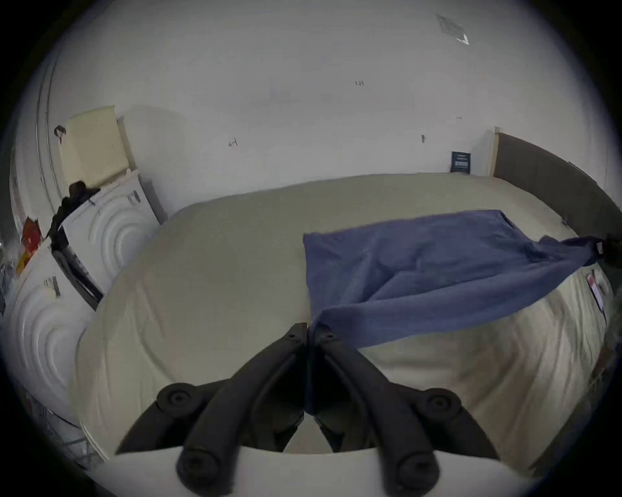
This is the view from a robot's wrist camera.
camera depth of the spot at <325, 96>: 64.3 cm.
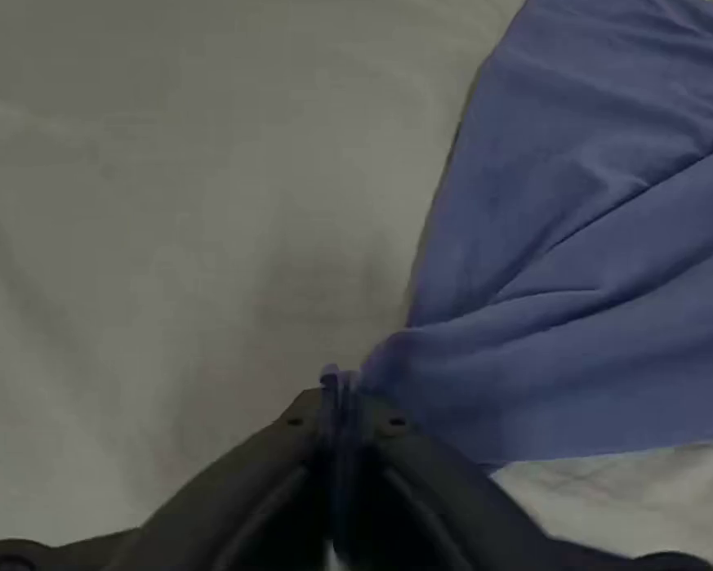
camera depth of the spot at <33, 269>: 16.7 cm.
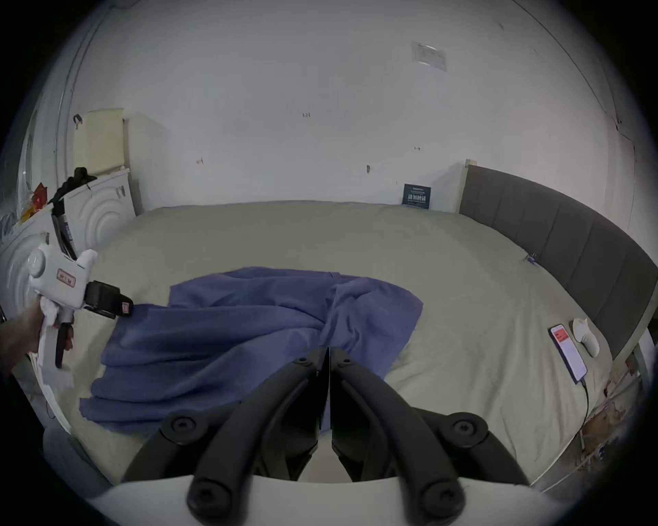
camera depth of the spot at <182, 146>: 81.5 cm.
